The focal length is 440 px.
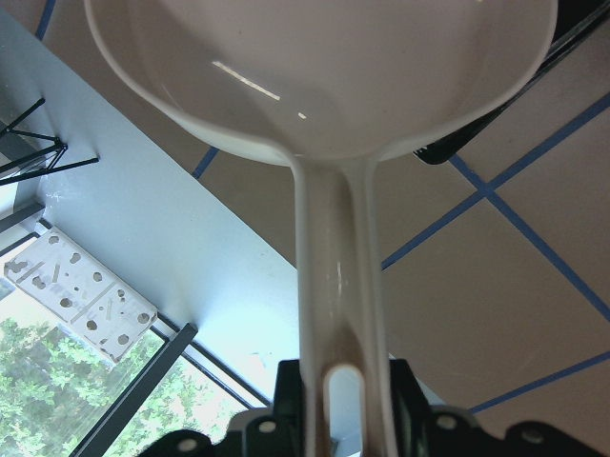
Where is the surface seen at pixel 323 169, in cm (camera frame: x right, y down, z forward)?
(0.6, -2.1, 15.6)

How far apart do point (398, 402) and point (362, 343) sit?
0.071ft

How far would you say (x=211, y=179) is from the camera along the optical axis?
53.3 centimetres

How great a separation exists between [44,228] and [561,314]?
2037 millimetres

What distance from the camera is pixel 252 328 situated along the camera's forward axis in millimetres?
1783

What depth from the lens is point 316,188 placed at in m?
0.156

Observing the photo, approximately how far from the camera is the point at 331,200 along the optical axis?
6.08 inches

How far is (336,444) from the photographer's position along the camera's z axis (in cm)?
10.5

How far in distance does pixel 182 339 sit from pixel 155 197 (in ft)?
2.174

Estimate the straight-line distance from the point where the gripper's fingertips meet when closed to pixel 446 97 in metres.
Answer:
0.155

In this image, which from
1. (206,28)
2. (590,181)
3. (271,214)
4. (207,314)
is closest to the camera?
(206,28)

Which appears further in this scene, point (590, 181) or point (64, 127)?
point (64, 127)

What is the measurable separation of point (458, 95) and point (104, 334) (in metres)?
1.922

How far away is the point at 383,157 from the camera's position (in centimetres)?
16.8

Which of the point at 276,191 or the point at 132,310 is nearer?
the point at 276,191

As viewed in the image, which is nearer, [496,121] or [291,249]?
[496,121]

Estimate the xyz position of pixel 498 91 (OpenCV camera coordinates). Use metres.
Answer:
(0.085, -0.062, 0.198)

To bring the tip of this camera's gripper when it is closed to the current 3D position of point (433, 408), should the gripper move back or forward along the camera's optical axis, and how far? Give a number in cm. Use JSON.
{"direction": "back", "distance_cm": 4.4}

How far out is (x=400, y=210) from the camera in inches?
18.70

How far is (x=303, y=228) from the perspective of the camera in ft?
0.504

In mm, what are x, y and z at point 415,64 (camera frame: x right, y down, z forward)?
(56, -87, 231)

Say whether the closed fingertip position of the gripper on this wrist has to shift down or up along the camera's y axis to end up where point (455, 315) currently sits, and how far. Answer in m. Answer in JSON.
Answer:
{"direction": "down", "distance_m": 0.043}

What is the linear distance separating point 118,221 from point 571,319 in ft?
5.342

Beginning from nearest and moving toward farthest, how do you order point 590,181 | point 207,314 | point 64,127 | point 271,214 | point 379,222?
point 590,181
point 379,222
point 271,214
point 64,127
point 207,314

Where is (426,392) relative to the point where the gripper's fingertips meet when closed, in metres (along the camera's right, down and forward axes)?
(0.147, 0.161, 0.432)

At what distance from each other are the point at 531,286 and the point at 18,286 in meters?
1.943

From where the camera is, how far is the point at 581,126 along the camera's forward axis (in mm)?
380
